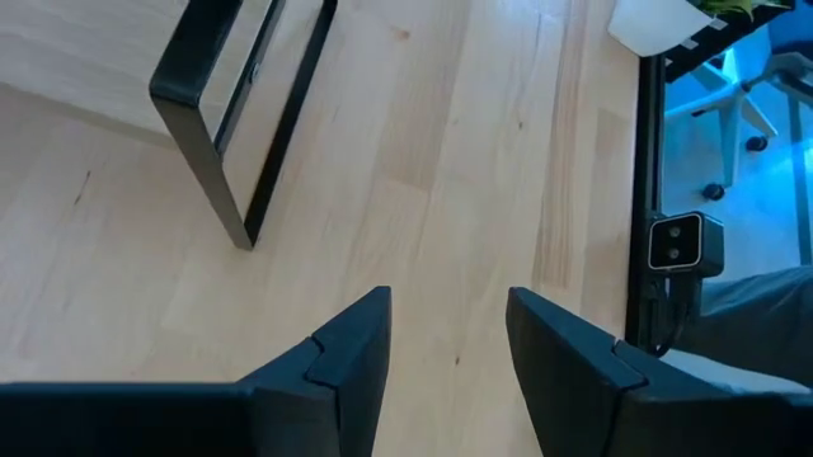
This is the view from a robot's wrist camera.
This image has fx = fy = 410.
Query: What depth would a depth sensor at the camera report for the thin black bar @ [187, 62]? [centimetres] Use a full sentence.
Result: The picture puts the thin black bar @ [187, 62] at a depth of 9.6 cm.
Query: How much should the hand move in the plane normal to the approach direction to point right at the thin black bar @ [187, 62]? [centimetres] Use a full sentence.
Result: To line the gripper up with the thin black bar @ [187, 62], it should move 6.2 cm to the left and 6.0 cm up.
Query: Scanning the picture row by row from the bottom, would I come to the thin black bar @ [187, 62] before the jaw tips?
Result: No.
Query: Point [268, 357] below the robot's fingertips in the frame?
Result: Yes.
